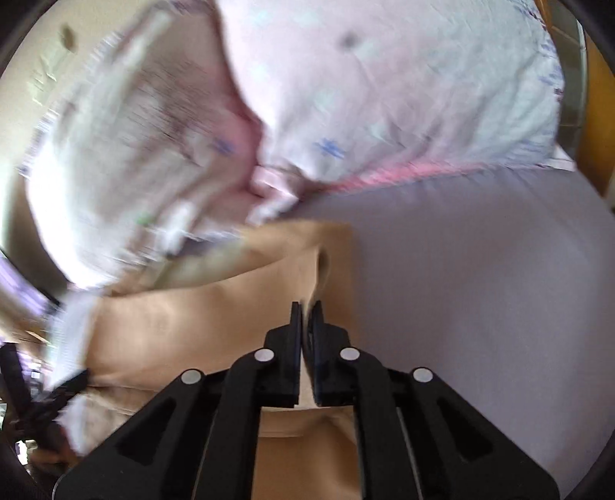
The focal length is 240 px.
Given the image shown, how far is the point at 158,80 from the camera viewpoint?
0.158m

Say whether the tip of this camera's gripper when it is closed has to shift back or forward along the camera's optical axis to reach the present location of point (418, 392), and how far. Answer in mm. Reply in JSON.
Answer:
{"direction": "back", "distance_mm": 70}

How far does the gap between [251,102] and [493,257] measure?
28.6 cm

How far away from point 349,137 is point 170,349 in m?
0.273

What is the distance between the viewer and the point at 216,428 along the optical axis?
0.151ft

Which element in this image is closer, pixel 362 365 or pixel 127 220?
pixel 362 365

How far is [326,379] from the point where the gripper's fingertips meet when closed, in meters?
0.059

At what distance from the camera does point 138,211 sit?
231 millimetres

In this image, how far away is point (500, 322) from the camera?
0.450 feet

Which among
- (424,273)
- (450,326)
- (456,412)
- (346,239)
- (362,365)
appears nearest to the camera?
(456,412)

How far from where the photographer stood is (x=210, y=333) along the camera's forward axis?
19.3 centimetres

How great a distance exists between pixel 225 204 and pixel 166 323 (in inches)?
5.92

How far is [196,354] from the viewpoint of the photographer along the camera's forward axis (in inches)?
7.31

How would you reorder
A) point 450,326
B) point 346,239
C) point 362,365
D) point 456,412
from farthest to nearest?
point 346,239 → point 450,326 → point 362,365 → point 456,412

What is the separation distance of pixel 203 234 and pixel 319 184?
15.0 cm

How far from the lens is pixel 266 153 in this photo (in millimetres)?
237

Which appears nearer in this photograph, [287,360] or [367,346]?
[287,360]

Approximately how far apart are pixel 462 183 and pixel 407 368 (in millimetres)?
213

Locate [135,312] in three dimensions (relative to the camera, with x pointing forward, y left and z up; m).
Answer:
(0.237, 0.218, -0.078)

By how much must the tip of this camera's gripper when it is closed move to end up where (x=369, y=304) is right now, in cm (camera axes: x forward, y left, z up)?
(5.6, -5.1, -0.7)

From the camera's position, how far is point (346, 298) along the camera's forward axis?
0.190 m

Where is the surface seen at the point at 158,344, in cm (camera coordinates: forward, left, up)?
(20.5, 16.0, -10.1)

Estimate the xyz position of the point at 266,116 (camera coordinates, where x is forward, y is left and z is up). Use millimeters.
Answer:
(210, 40, 137)

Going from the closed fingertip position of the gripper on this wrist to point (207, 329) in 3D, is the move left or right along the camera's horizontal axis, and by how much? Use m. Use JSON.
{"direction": "left", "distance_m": 0.092}

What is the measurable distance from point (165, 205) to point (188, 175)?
46 millimetres

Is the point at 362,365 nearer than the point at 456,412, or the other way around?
the point at 456,412

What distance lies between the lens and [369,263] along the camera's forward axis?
20.7cm
